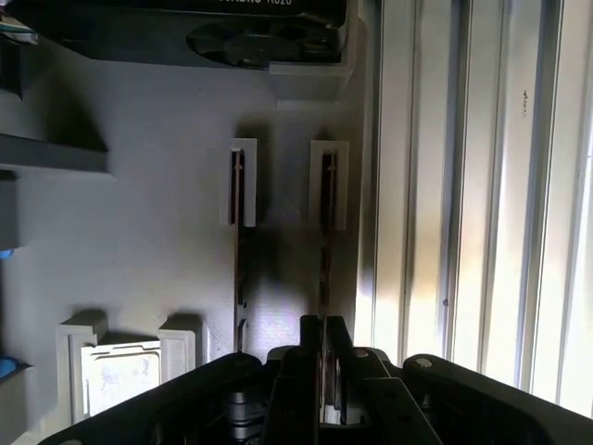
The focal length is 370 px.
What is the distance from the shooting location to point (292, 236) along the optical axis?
170 mm

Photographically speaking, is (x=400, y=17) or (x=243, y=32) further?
(x=400, y=17)

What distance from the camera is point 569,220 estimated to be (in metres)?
0.172

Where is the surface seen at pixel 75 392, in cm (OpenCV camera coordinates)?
(-10.5, 7.8, 17.1)

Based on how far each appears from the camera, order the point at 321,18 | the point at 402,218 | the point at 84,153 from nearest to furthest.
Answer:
the point at 321,18, the point at 84,153, the point at 402,218

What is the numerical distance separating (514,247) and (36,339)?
237mm

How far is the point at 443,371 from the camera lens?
0.349 feet

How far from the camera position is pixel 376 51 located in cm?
16.6

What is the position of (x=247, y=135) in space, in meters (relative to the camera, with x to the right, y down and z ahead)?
(-0.022, -0.041, 0.165)

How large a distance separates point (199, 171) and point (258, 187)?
2.8cm

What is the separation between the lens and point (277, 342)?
6.96 inches

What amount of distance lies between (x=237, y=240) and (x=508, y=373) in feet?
0.491

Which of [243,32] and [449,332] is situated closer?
[243,32]

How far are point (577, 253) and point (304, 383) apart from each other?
0.511 ft

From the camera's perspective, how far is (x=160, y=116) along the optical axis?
165 millimetres

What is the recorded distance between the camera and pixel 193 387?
9.7cm

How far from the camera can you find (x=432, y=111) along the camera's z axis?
16.8 cm
